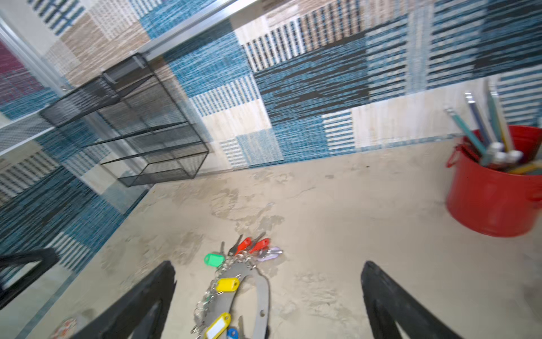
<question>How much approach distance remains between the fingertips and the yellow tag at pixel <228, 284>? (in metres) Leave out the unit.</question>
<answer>0.167</answer>
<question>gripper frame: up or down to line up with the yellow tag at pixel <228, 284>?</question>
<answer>down</answer>
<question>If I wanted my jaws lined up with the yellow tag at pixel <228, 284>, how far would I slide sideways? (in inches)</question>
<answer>left by 2.8</answer>
